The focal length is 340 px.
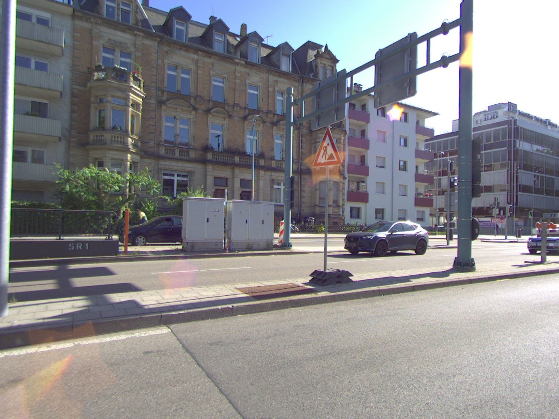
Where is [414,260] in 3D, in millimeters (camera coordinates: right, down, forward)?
(4871, 1767, 12539)

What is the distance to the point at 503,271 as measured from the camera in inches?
349

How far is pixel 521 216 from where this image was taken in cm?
5617

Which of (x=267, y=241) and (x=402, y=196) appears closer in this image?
(x=267, y=241)

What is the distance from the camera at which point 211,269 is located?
9631mm

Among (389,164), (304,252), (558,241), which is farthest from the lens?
(389,164)

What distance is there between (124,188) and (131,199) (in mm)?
823

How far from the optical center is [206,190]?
27492 millimetres

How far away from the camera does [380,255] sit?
47.6 feet

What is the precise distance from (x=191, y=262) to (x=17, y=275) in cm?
477

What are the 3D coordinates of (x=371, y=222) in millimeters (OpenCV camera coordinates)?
(9948, 1340, 37689)

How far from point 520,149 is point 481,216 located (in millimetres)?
11035

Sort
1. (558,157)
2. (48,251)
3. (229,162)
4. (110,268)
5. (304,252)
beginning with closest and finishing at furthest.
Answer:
(110,268), (48,251), (304,252), (229,162), (558,157)

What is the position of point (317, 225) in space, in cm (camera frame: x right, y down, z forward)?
(333, 133, 3057)

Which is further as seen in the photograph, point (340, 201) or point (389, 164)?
point (389, 164)

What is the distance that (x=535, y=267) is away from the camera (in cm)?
983

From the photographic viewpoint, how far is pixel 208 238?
14467 millimetres

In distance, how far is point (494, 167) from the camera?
54795mm

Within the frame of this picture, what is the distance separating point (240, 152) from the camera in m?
29.2

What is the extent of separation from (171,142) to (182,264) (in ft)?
59.8

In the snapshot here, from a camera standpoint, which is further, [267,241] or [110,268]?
[267,241]

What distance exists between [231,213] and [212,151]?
555 inches

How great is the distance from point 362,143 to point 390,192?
6619 mm
